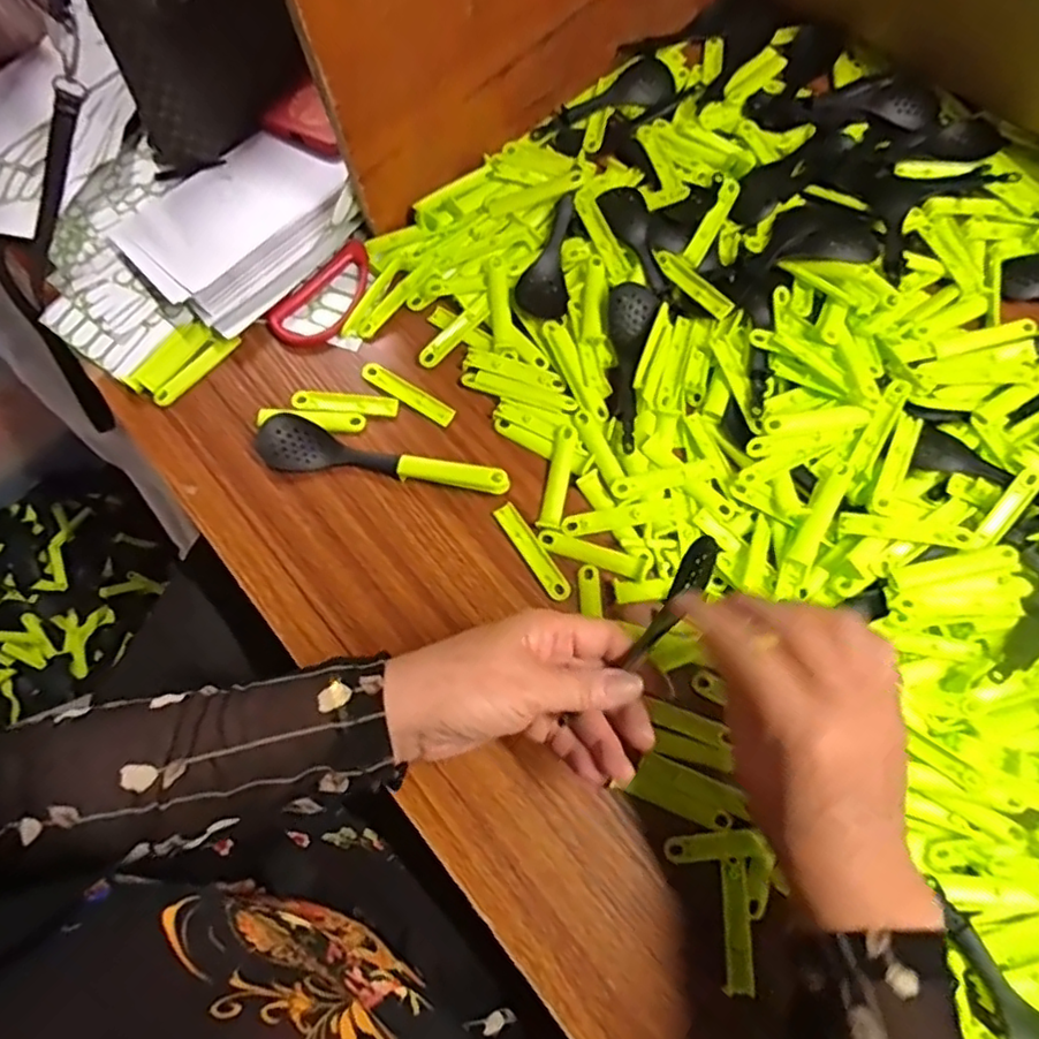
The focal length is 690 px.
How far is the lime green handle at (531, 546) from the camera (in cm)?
46.3
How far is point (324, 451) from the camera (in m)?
0.47
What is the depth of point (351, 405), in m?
0.51
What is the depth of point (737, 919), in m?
0.39
